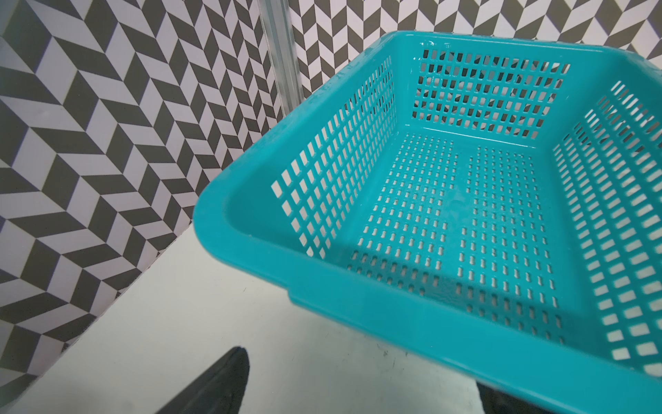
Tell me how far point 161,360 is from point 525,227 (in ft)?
1.14

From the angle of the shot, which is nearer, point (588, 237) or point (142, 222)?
point (588, 237)

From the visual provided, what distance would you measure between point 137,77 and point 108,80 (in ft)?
0.09

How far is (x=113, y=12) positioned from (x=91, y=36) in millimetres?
30

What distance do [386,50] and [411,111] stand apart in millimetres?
99

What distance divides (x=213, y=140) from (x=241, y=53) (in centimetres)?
13.7

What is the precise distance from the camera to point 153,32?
0.24m

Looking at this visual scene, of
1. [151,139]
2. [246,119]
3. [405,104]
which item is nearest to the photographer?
[151,139]

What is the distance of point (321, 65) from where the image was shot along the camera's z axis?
433 millimetres

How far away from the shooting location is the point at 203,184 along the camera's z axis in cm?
33.9

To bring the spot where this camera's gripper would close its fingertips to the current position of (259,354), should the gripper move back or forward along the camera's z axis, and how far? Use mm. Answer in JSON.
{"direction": "forward", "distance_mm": 87}

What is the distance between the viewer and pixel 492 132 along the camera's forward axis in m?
0.34

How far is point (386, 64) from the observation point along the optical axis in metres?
0.28

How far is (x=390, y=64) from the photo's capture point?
0.29 meters

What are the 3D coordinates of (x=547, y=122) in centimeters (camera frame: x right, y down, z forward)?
(24.9, -12.5, 30.3)

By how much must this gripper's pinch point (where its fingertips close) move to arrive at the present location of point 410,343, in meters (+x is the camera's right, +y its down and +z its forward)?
(0.018, -0.016, -0.021)

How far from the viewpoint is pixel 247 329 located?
0.19 metres

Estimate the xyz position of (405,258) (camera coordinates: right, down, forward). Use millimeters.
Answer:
(49, 31, 222)

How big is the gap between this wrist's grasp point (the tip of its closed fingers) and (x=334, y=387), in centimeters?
9.1

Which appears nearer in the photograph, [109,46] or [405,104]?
[109,46]

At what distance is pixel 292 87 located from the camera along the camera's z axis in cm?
45.6

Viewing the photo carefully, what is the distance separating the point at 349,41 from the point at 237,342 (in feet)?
1.45

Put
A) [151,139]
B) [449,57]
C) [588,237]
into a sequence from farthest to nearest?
[449,57] > [151,139] > [588,237]

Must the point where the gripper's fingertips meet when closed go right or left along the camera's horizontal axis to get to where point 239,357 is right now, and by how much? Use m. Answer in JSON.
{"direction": "left", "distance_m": 0.040}

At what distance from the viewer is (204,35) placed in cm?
29.7

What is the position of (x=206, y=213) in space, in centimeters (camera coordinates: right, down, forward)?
(-6.6, -0.4, 10.3)

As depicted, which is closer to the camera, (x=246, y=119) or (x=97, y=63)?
(x=97, y=63)
